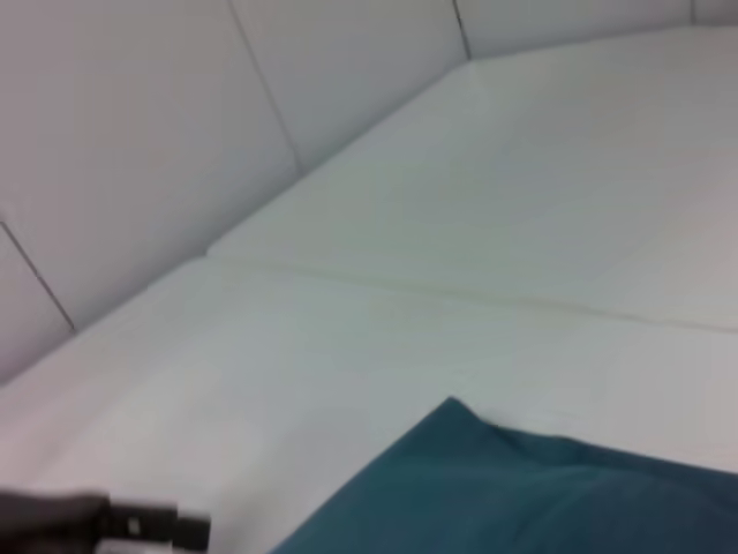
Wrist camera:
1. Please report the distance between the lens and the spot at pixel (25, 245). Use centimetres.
The spot at pixel (25, 245) sits about 81.1 cm away.
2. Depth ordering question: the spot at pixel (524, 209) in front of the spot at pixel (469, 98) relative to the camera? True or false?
true
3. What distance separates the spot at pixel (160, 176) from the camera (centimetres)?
Around 89.6 cm.
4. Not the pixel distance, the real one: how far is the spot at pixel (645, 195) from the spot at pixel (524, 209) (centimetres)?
Somewhere around 10.8 cm.
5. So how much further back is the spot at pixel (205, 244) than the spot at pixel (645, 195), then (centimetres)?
Approximately 36.2 cm.
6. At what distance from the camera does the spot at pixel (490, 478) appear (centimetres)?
Roughly 39.0 cm.
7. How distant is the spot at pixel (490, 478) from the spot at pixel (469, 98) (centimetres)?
The distance is about 72.2 cm.
